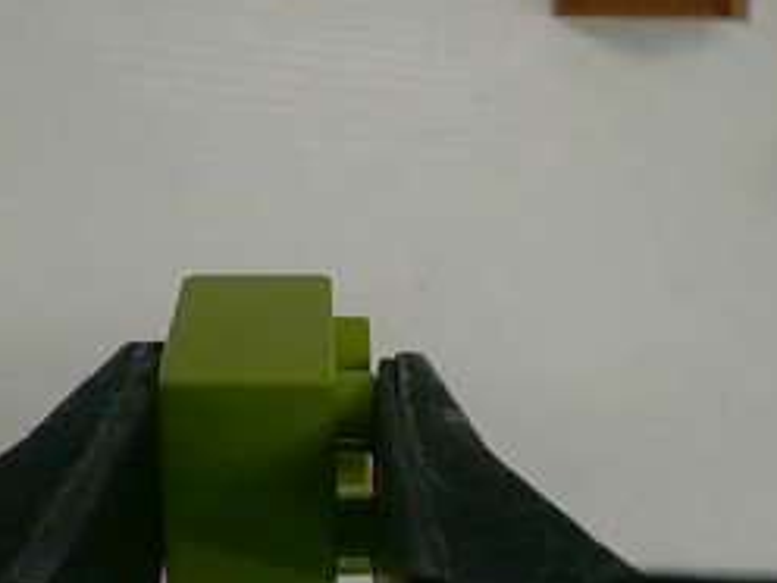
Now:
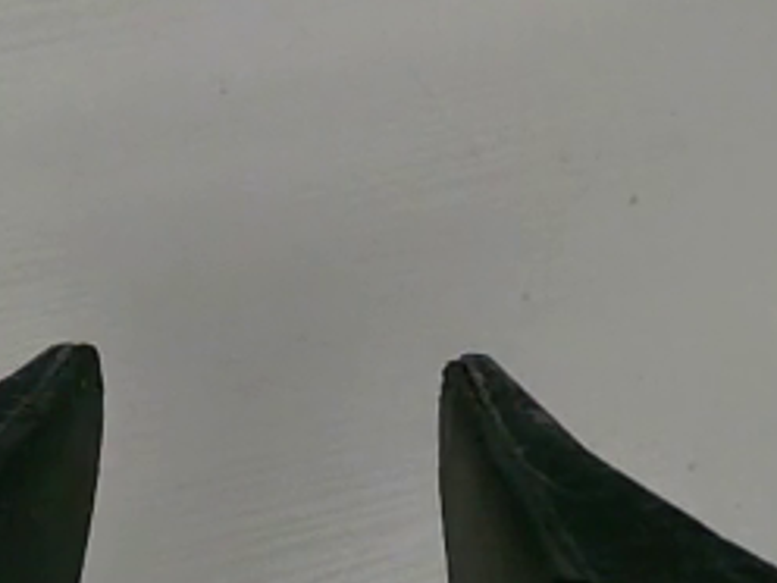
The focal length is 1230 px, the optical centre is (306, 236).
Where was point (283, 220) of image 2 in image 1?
hidden
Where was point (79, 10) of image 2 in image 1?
[34, 285]
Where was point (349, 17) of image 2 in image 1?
hidden
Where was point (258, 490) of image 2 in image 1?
out of view
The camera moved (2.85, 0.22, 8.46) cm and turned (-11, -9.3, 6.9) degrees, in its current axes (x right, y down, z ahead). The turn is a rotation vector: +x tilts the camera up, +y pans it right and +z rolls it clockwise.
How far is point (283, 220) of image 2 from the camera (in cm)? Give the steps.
Match in image 1: hidden, so can't triangulate
Estimated depth ≈ 30.4 cm
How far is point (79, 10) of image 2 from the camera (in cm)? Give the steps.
Match in image 1: (34, 285)
Lens distortion: small
With the camera's turn undone = (34, 285) rotated by (11, 9.3, -6.9) degrees = (230, 69)
Shift in x = 230 − 79 = 151 px
Pixels from centre = 230 − 306 = -76 px
Depth = (focal length × move right − pixels from centre × move ahead) / shift = (1230 × 2.85 − (-76) × 8.46) / 151 = (3505.5 − (-642.96)) / 151 = 4148.46 / 151 = 27.5 cm
